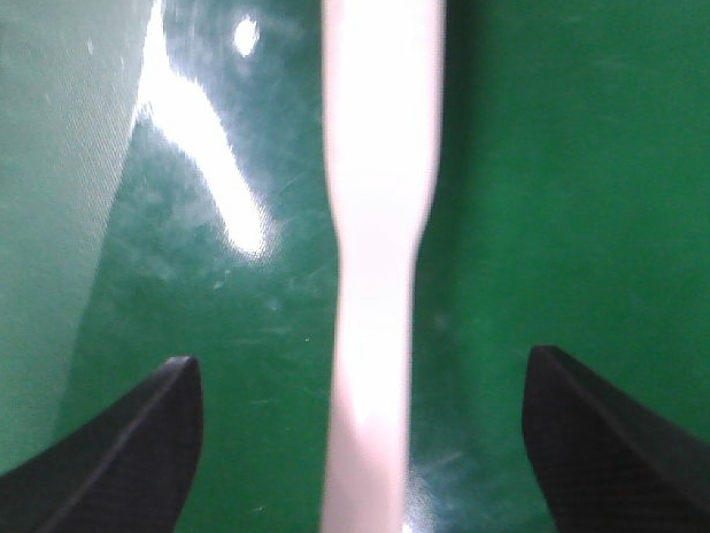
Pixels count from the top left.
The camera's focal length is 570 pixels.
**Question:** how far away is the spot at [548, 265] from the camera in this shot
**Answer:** 9.3 inches

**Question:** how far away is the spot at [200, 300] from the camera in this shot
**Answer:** 9.7 inches

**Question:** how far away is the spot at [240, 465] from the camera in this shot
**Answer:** 9.8 inches

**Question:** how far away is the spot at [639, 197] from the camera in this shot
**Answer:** 9.2 inches

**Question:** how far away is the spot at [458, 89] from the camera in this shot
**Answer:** 9.3 inches

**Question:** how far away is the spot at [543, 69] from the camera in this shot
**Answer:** 9.2 inches

